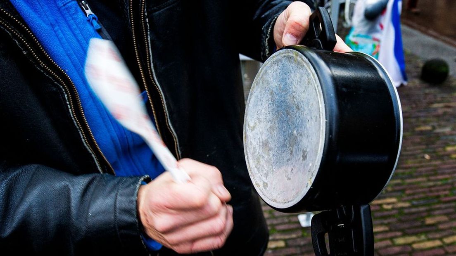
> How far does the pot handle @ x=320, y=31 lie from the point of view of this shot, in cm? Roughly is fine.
59 centimetres, roughly.
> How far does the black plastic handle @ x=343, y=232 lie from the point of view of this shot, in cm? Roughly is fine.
56 centimetres, roughly.
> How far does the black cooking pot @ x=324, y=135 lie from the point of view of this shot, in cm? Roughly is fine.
51 centimetres, roughly.
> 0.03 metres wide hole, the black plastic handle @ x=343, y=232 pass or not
no
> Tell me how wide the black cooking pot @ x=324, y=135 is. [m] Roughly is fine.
I'd estimate 0.17 metres.
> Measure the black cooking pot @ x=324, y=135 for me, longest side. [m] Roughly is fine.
Estimated 0.26 metres.
